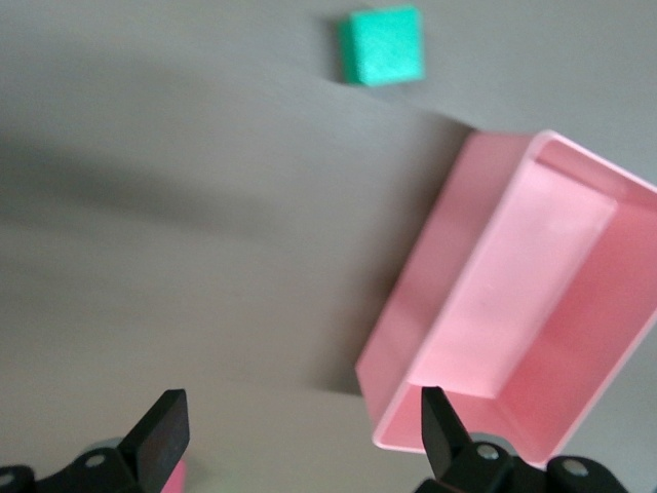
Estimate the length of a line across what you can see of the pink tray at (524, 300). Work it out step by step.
Real size ≈ 25.4 cm
Edges: (409, 260), (621, 366)
Size in pixels = sqrt((621 - 409)^2 + (366 - 260)^2) = 237 px
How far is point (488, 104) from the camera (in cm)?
37.7
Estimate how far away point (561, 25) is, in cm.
36.4
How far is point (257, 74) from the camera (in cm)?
32.4
